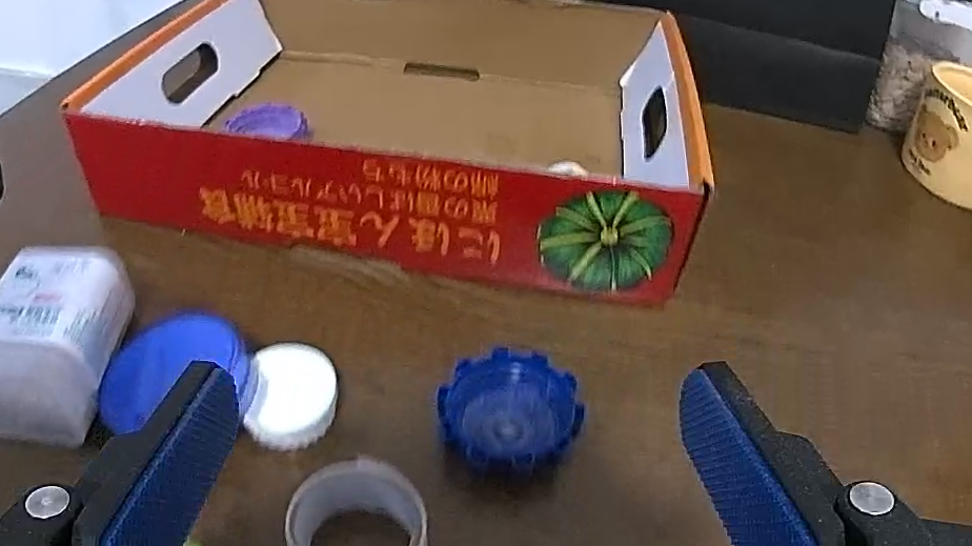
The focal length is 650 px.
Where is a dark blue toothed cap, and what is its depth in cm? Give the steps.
Pixel: (509, 417)
Opposite edges: (436, 410), (584, 414)
Apparent span = √((584 - 436)² + (414 - 410)²) = 148 px
True span ≈ 5.3 cm
Depth = focal length · true span / apparent span = 650 · 5.3 / 148 = 23.3 cm
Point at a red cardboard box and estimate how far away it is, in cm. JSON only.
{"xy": [365, 201], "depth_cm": 28.4}
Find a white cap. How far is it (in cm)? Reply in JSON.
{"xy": [291, 392], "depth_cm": 22.7}
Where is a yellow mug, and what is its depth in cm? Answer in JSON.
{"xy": [970, 143], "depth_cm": 33.8}
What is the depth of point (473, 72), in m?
0.483
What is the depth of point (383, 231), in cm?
29.4
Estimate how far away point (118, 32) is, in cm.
76.0
